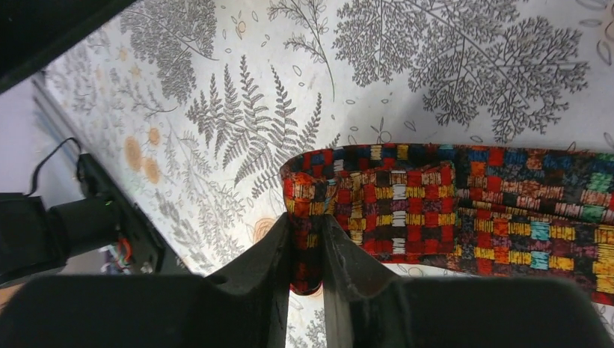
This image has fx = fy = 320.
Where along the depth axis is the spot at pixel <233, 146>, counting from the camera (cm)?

about 25.7 cm

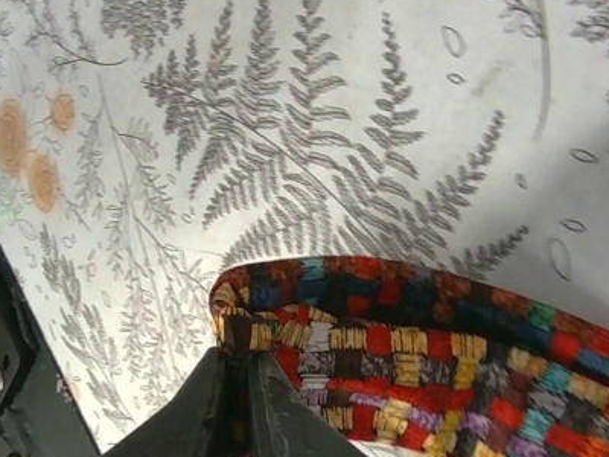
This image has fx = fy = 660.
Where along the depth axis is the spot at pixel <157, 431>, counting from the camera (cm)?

about 9.0 cm

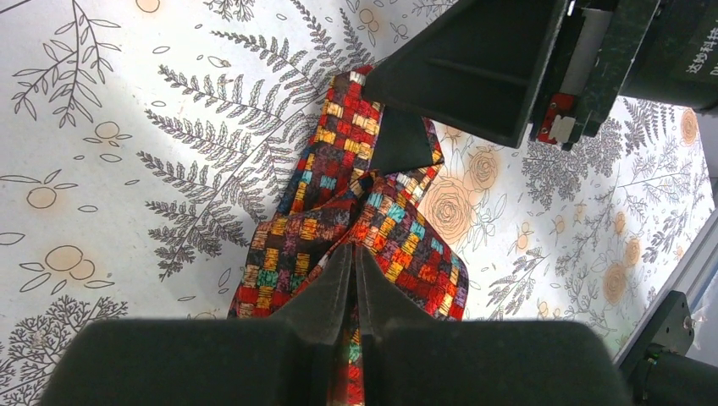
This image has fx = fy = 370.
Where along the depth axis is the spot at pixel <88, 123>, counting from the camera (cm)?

about 14.1 cm

